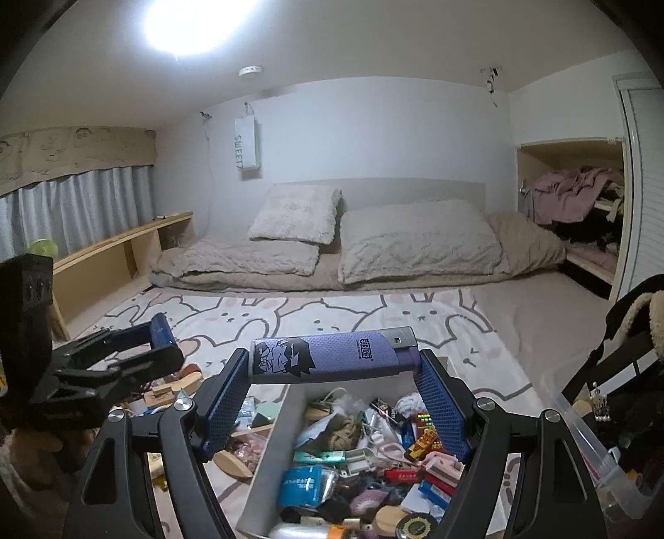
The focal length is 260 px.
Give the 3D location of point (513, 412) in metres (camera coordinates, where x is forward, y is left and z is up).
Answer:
(0.356, -0.343, -0.242)

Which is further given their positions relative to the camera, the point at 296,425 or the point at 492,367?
the point at 492,367

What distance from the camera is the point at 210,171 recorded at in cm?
127.5

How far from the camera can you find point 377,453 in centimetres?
32.5

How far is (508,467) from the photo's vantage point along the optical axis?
0.843ft

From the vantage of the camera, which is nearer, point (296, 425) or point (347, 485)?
point (347, 485)

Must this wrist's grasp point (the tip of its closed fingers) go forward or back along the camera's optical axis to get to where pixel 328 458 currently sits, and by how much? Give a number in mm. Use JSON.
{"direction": "forward", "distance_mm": 182}

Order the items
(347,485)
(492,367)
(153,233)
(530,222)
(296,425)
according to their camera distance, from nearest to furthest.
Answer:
1. (347,485)
2. (296,425)
3. (492,367)
4. (530,222)
5. (153,233)

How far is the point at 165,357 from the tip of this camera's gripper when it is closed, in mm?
107

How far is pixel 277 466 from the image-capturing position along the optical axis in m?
0.272

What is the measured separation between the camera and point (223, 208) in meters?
1.363

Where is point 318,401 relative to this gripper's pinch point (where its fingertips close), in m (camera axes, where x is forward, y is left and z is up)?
(0.314, 0.031, -0.179)

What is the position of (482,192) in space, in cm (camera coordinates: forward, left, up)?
(118.0, -82.1, 51.7)

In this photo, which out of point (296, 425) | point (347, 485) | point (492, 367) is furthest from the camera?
point (492, 367)

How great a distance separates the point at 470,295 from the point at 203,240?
1.177m

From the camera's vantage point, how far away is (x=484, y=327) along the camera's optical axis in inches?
24.14

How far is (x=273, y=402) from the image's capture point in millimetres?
474

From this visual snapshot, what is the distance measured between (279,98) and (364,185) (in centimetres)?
68.8

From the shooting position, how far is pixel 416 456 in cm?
29.7

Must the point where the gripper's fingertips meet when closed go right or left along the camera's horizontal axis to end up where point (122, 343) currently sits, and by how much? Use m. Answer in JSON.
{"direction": "left", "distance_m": 0.193}

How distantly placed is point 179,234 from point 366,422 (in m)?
1.583

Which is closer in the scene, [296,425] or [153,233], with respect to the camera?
[296,425]

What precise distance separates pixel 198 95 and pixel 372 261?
124.6 cm

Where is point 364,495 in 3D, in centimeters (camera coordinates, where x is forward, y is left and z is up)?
(23.7, -3.8, -26.0)

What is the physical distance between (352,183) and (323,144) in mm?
263

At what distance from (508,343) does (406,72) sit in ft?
4.234

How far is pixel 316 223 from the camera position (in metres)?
1.095
